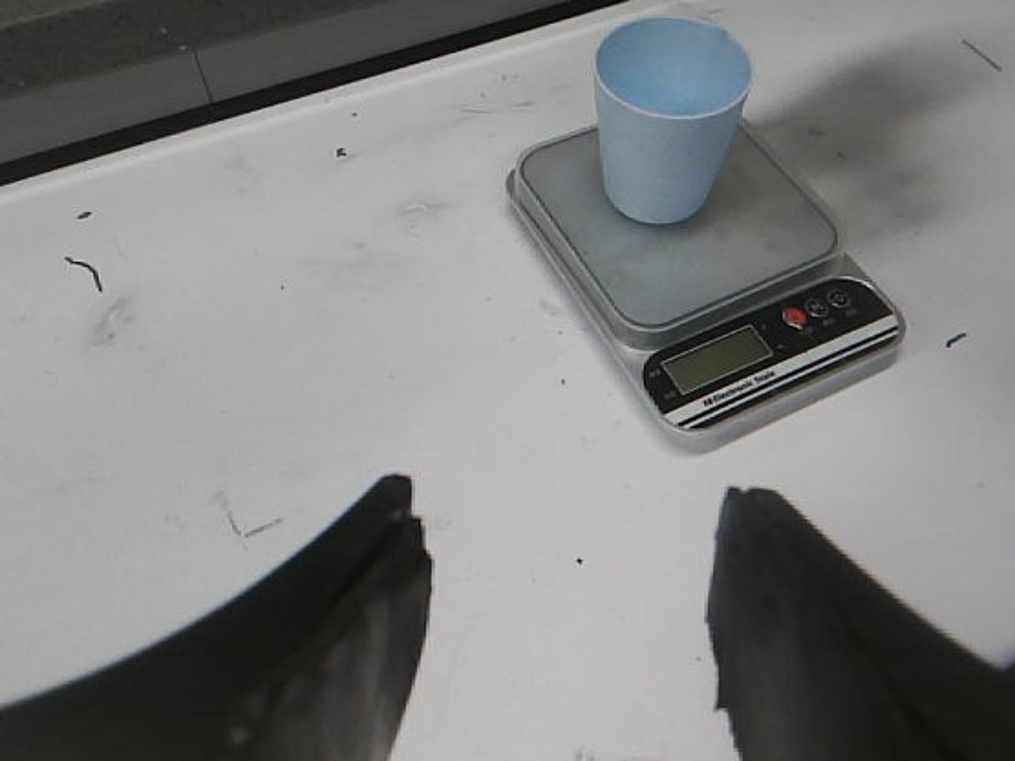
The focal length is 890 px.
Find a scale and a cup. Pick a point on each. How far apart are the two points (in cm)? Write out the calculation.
Scale: at (737, 313), depth ~ 46.1 cm
Cup: at (672, 77), depth ~ 45.8 cm
Difference across the image ~ 12.5 cm
Depth difference = 46.1 - 45.8 = 0.3 cm
Distance = sqrt(difference across the image**2 + depth difference**2) = sqrt(12.5**2 + 0.3**2) = 12.5 cm
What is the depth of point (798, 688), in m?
0.094
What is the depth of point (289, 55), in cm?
56.4
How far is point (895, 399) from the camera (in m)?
0.461
